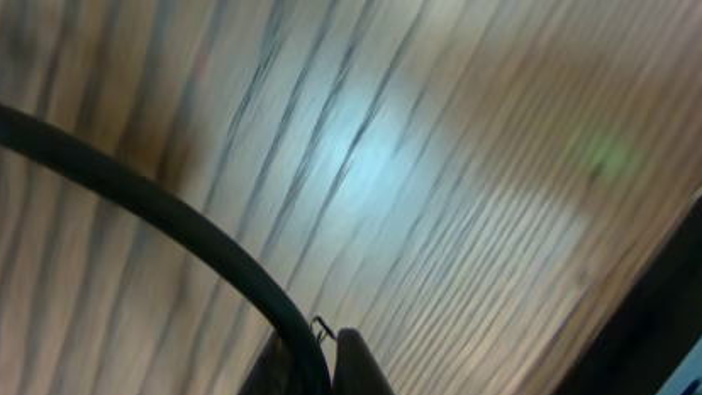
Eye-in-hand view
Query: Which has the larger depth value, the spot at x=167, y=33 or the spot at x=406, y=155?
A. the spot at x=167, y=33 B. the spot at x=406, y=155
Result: B
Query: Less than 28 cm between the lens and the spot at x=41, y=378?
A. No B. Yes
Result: B
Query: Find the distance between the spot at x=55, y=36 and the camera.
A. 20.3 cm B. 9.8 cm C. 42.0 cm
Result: B
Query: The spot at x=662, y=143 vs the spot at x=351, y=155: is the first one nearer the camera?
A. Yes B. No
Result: B
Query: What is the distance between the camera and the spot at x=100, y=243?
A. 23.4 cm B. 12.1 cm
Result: B
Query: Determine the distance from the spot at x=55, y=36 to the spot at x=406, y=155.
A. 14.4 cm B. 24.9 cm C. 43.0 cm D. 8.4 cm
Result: D
